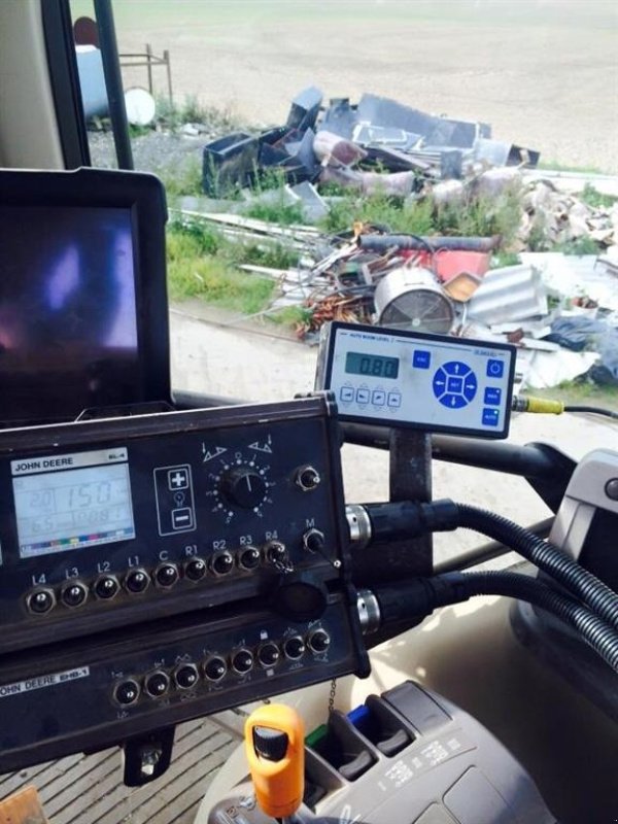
The maximum extent of the sprayer control box at (416, 380) is roughly 0.17 m.
End to end, the yellow cable connector at (538, 406) spans about 0.05 m.
A straight line from the yellow cable connector at (538, 406) to the sprayer control box at (416, 380) would be 0.17 m long.
